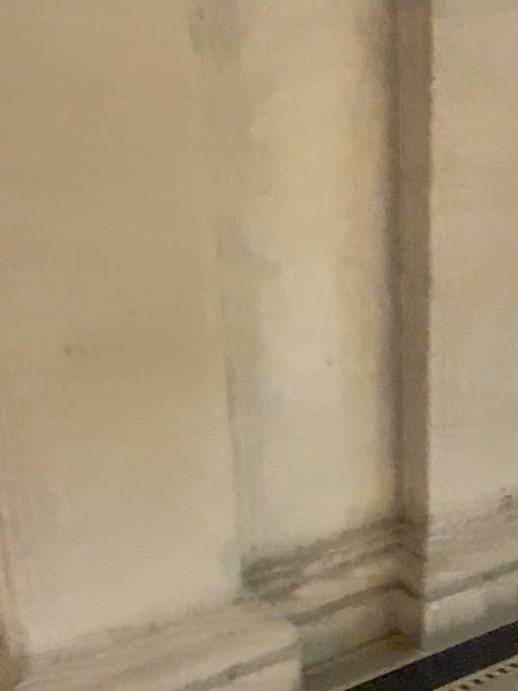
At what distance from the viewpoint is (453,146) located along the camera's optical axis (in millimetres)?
2455

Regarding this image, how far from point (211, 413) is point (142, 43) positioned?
78 cm

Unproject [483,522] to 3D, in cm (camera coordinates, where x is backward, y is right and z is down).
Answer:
(-274, 59, 46)

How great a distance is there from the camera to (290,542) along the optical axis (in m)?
2.58

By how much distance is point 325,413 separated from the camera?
2.55 meters

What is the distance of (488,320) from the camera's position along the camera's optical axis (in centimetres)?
263

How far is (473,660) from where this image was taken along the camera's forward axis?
2.56 meters

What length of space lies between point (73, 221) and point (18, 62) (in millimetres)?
294

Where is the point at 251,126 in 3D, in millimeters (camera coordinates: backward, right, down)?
(-2271, -17, -459)

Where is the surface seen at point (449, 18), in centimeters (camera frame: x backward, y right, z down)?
(-237, 41, -71)

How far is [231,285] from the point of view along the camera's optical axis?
2341 mm

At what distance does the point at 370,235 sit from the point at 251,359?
41 cm

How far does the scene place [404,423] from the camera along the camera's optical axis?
2.65m

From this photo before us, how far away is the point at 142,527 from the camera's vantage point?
2239 millimetres

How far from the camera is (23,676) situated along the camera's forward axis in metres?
2.12
